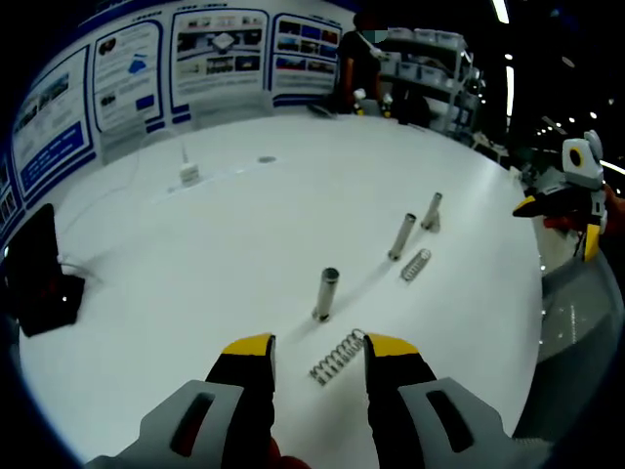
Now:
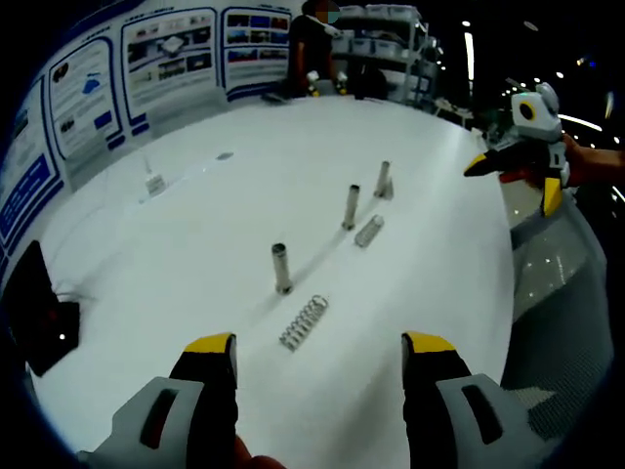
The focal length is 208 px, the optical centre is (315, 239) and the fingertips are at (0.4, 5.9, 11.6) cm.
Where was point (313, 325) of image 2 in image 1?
[349, 362]
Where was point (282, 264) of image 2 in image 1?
[330, 291]
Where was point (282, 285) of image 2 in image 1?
[321, 312]
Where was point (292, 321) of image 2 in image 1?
[327, 355]
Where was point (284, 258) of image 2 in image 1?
[334, 285]
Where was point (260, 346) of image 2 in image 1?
[289, 375]
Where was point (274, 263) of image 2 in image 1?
[321, 288]
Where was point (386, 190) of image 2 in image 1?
[433, 222]
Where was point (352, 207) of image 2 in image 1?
[403, 237]
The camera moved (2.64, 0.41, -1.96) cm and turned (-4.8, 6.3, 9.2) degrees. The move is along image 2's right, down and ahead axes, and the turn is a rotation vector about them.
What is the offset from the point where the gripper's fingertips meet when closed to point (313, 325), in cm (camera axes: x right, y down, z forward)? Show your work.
In image 1: (349, 362)
Lens distortion: too large to triangulate
Estimated depth: about 17.1 cm
Right of the camera: about -0.2 cm
Down from the camera: about 7.6 cm
From the fingertips = (right, down, depth) - fingertips = (-0.2, 7.6, 17.1) - (0.4, 5.9, 11.6) = (-0.6, 1.7, 5.5) cm
Between the fingers? no
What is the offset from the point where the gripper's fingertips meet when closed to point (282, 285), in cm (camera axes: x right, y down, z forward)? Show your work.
In image 1: (321, 312)
Lens distortion: too large to triangulate
Estimated depth: about 18.4 cm
Right of the camera: about -3.0 cm
Down from the camera: about 4.2 cm
From the fingertips = (right, down, depth) - fingertips = (-3.0, 4.2, 18.4) - (0.4, 5.9, 11.6) = (-3.4, -1.7, 6.8) cm
Between the fingers? no
